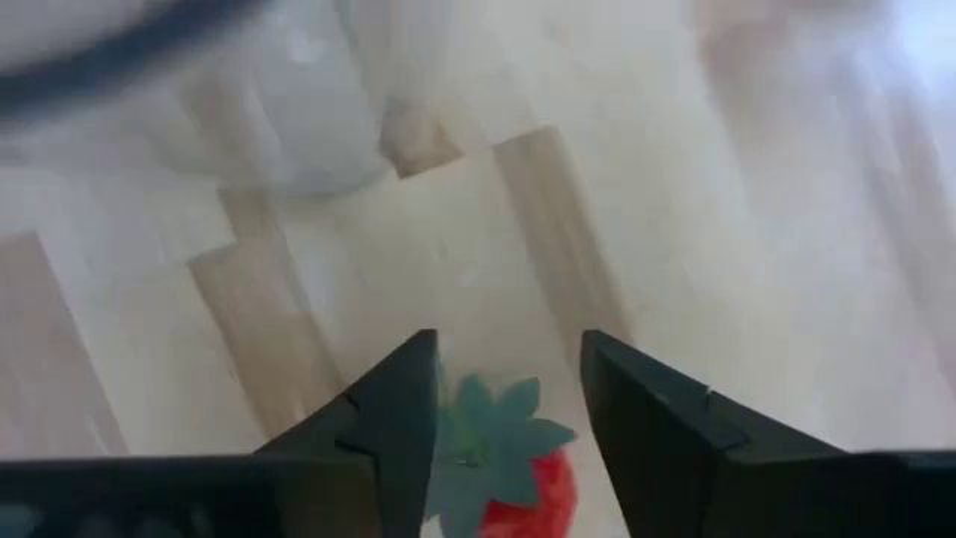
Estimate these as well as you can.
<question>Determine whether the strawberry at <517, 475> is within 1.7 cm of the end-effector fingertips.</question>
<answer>no</answer>
